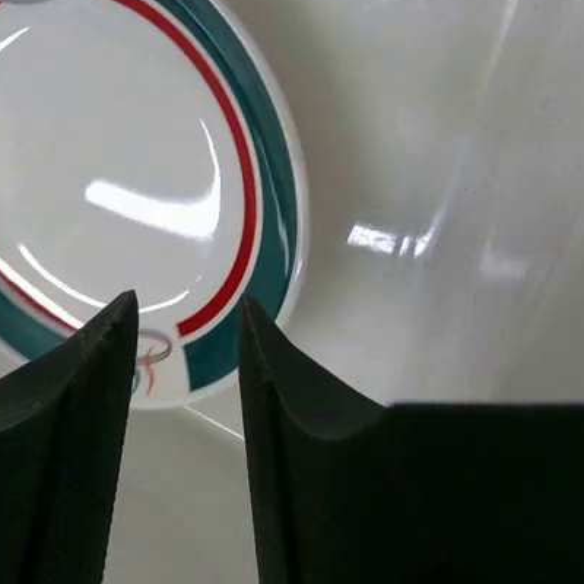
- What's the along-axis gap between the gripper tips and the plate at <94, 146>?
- 94 millimetres.
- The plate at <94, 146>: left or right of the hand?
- Left.
